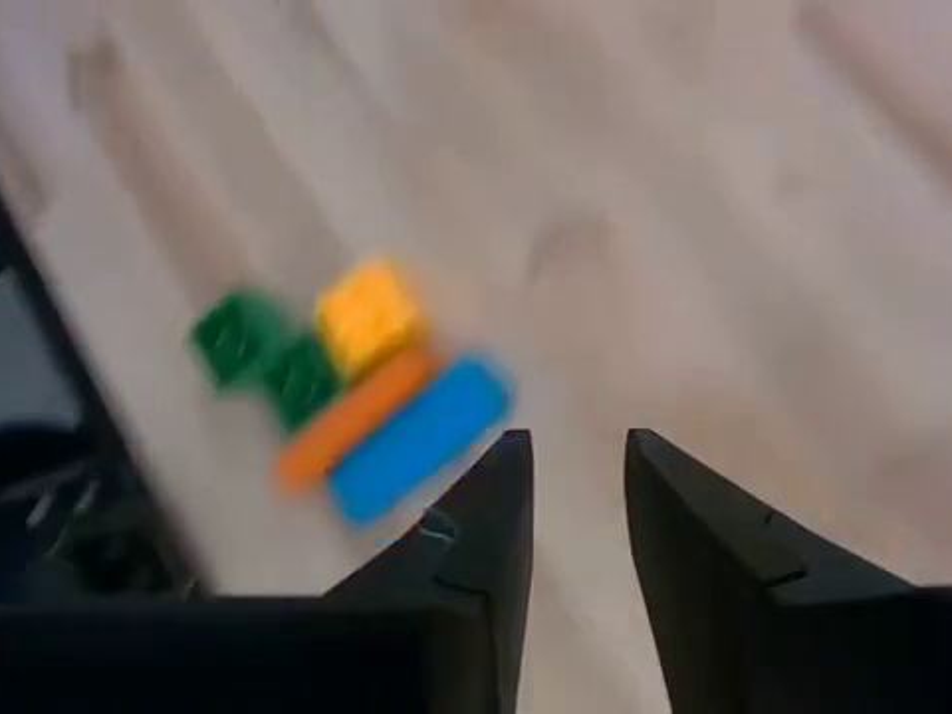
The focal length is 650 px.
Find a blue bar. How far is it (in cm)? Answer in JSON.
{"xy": [413, 441], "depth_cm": 23.5}
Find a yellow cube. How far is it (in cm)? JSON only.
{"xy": [371, 314], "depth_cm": 23.6}
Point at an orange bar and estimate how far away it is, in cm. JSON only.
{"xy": [354, 421], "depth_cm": 23.5}
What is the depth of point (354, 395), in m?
0.234
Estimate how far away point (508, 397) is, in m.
0.234
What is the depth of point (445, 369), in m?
0.247
